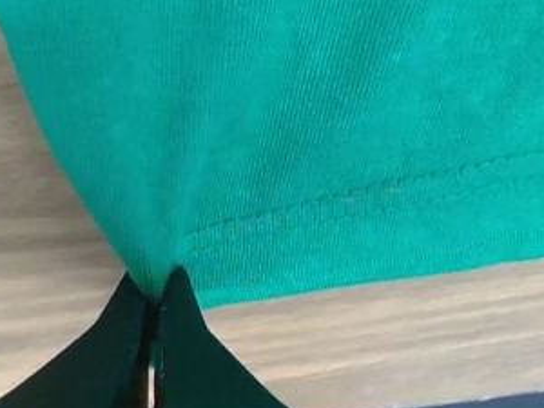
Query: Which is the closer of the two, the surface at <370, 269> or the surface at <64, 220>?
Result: The surface at <64, 220>.
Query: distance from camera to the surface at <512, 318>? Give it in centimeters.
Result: Approximately 19.5 centimetres.
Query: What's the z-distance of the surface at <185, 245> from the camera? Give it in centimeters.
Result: Approximately 14.3 centimetres.
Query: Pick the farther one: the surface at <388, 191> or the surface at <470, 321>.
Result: The surface at <470, 321>.
